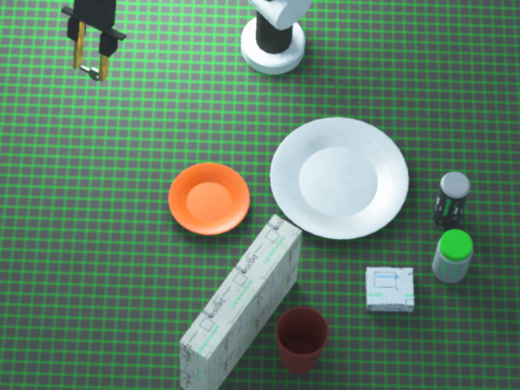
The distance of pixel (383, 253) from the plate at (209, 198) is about 1ft.
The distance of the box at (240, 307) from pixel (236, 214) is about 1ft.
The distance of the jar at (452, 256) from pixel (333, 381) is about 1ft.
